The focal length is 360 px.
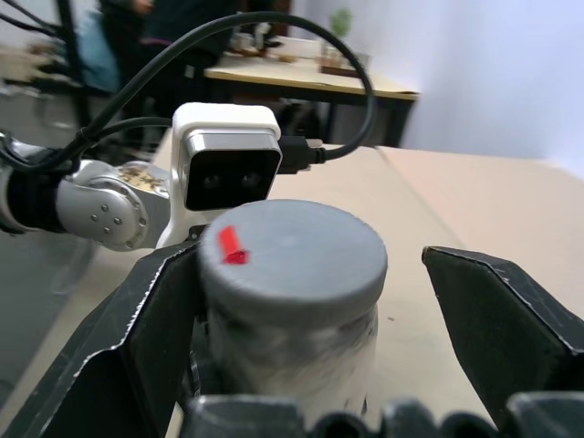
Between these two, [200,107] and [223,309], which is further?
[200,107]

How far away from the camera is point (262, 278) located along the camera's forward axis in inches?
3.04

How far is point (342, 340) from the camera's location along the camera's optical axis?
0.268 ft

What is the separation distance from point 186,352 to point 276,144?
9.7cm

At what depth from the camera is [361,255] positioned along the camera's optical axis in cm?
8.9

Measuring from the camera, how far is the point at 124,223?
24.3 cm

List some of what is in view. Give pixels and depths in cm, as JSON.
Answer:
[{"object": "grey lid", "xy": [293, 255], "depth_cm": 8.5}]

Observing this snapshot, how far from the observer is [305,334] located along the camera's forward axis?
0.077 m

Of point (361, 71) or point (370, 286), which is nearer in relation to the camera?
point (370, 286)

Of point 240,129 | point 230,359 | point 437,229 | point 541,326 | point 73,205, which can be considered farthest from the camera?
point 437,229

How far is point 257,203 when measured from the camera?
10.6 centimetres

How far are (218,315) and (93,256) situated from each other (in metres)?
0.277

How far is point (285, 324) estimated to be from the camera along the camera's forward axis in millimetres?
76

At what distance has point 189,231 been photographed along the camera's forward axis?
17.4 cm

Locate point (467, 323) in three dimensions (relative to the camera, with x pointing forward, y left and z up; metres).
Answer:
(0.082, -0.042, -0.024)

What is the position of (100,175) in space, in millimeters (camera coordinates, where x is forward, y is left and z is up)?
(249, 130, 29)

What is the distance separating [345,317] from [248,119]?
105 mm
